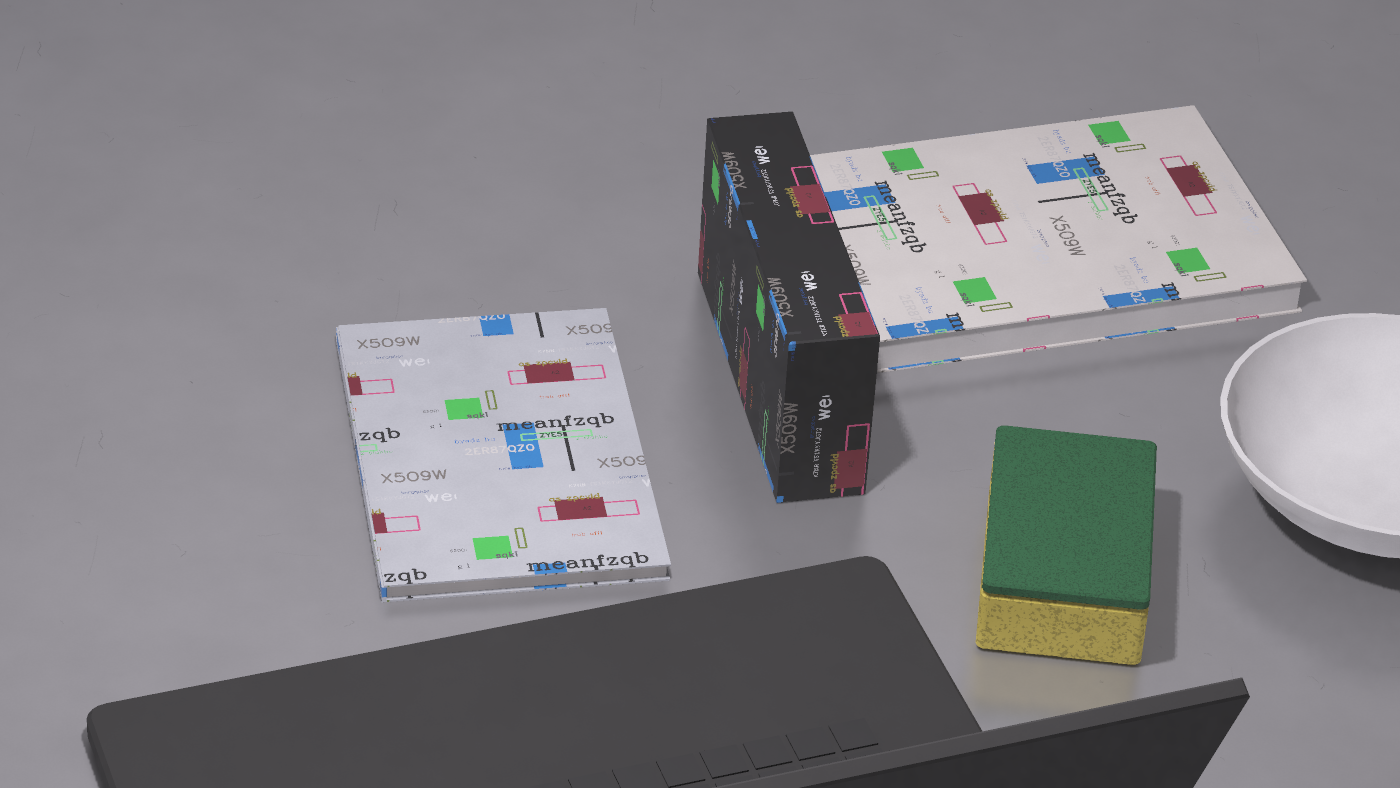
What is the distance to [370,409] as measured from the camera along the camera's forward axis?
6.598 feet

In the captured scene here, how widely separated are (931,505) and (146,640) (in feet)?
1.168

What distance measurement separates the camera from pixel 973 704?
189.0 centimetres

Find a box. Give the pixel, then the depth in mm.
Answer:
[787,307], 1951 mm

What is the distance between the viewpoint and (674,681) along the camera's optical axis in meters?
1.875

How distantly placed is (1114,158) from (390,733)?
0.535 meters

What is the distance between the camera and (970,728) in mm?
1861

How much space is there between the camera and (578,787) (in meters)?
1.820

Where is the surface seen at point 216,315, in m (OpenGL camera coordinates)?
(-0.225, 0.036, -2.075)

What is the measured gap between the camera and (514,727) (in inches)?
72.74

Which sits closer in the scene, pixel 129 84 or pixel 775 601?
pixel 775 601

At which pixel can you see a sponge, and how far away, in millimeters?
[1068, 545], 1916 millimeters

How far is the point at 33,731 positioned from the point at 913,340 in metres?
0.461

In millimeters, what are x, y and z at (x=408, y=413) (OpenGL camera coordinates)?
(-131, -9, -2010)

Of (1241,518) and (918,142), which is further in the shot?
(918,142)

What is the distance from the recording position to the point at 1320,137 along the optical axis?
2.233 meters

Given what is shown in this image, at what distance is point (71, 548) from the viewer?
1940mm

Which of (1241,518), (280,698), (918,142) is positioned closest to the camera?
(280,698)

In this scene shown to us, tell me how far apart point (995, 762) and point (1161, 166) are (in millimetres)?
659
